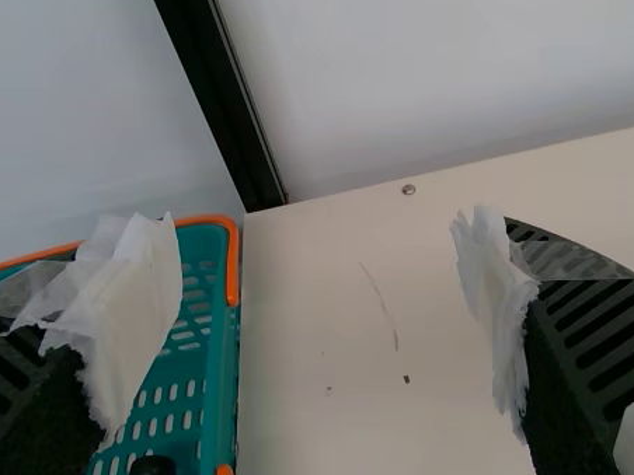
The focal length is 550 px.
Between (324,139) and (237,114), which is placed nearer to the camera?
(237,114)

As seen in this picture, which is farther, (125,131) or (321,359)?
(125,131)

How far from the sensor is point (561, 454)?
3.06 inches

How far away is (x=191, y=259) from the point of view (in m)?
0.528

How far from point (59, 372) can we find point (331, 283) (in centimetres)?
40.1

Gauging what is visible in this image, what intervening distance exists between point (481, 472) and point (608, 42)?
0.428 m

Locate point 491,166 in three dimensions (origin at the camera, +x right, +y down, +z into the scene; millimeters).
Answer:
(178, -73, 545)

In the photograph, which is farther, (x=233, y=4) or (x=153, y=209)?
(x=153, y=209)

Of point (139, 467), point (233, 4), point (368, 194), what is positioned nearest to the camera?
point (139, 467)

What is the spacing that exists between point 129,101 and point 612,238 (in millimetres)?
464

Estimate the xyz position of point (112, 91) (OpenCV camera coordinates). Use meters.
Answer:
(-0.194, -0.139, 0.535)

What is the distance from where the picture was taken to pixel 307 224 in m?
0.546

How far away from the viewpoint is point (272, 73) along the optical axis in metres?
0.529

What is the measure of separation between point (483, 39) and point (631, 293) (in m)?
0.484

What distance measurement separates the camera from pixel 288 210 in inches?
22.37

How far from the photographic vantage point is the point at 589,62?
53.2cm

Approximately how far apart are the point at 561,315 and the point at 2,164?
0.623 metres

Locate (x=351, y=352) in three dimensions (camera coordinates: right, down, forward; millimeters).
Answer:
(28, 91, 437)

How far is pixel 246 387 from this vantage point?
43.9 centimetres

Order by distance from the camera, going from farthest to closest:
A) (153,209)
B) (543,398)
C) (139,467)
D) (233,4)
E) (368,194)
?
(153,209), (368,194), (233,4), (139,467), (543,398)

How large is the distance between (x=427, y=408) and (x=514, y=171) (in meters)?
0.263

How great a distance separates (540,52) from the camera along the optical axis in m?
0.523

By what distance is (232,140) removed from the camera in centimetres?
51.9
